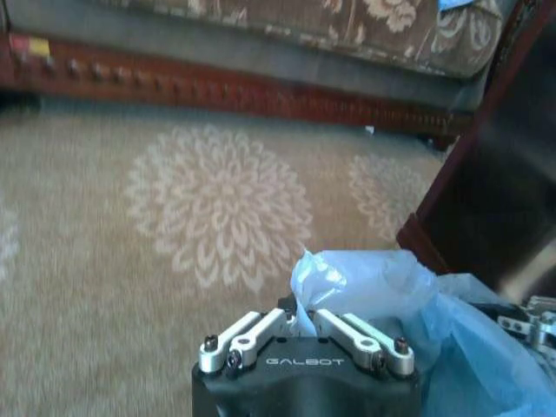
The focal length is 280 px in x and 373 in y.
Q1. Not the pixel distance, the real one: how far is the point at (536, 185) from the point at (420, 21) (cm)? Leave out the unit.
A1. 43.2

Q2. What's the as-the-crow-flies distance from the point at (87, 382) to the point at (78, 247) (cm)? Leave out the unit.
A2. 18.9

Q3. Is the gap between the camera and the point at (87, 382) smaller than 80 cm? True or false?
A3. True

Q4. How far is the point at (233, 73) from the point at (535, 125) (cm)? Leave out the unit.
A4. 65.3

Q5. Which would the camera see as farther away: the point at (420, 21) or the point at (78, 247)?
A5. point at (420, 21)

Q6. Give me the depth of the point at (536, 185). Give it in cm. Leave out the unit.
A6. 54.6

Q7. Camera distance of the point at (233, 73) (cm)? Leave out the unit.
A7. 72.1

